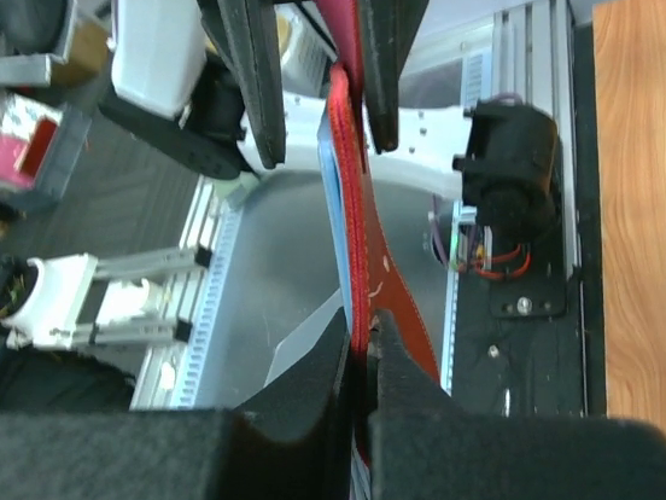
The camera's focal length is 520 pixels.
[INFO] camera depth of point (543, 58): 58 centimetres.
[INFO] camera depth of point (117, 477): 3 centimetres.
[INFO] camera depth of point (194, 319): 73 centimetres.
[INFO] camera depth of point (44, 106): 346 centimetres.
[INFO] camera depth of point (311, 314): 62 centimetres.
